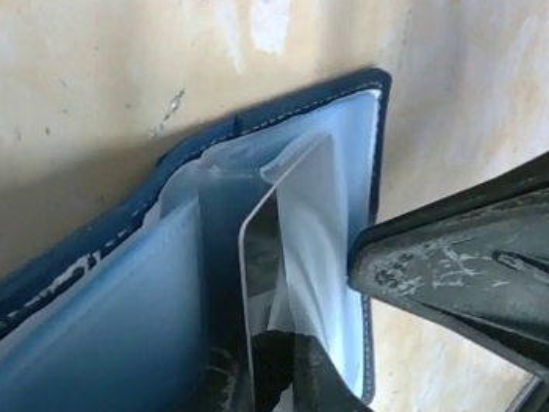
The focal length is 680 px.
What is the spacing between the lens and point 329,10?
15.2 cm

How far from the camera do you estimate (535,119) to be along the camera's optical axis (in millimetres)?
300

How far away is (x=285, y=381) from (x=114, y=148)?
0.058m

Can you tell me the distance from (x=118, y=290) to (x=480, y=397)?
304mm

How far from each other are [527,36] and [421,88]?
0.088 m

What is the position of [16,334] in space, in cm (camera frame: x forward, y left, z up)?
(9.5, 3.7, -1.8)

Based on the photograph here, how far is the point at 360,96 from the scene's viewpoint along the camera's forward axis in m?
0.165

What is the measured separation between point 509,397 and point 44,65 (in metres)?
0.393

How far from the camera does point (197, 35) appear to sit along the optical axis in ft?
0.397

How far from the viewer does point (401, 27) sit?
17.9 cm

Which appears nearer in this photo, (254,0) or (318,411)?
(318,411)

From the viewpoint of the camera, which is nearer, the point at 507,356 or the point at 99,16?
the point at 99,16

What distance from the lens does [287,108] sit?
0.480 ft

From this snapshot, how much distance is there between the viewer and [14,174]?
98mm

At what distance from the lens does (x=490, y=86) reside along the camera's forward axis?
0.798ft

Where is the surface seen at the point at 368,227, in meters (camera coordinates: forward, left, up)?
(0.173, -0.024, -0.006)

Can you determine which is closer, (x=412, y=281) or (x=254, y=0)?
(x=254, y=0)
